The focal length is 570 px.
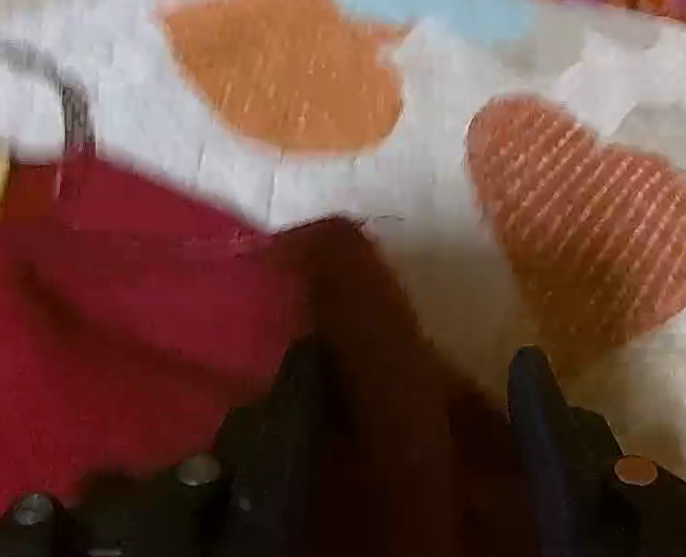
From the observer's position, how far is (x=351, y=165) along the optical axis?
16.5 cm

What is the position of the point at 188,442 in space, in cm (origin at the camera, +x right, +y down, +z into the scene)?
(-3.2, 3.4, 11.0)

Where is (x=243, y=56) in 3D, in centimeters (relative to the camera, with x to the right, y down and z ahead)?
(-3.6, -7.7, 18.6)

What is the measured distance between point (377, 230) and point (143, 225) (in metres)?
0.063

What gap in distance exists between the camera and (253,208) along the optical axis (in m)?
0.154

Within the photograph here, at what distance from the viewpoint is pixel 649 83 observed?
7.90 inches

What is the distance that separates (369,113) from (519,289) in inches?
2.91

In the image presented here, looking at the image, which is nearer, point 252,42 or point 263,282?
point 263,282

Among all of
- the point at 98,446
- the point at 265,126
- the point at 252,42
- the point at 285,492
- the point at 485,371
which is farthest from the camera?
the point at 252,42

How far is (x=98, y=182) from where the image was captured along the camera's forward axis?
0.148 m

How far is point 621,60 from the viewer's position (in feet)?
0.677

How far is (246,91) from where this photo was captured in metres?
0.177

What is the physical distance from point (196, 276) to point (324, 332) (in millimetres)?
34

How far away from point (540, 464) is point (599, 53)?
19.1 centimetres

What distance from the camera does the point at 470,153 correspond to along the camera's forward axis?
17.1 centimetres

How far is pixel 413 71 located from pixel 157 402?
0.462 feet

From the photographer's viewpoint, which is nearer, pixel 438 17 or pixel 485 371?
pixel 485 371

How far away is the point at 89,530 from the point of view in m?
0.072

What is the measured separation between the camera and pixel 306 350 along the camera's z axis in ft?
0.360

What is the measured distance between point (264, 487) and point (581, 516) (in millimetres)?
44

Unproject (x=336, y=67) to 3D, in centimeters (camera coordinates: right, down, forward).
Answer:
(-0.3, -7.3, 18.7)

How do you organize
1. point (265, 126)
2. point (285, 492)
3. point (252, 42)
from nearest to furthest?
point (285, 492)
point (265, 126)
point (252, 42)

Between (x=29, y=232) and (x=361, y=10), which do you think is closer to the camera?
(x=29, y=232)
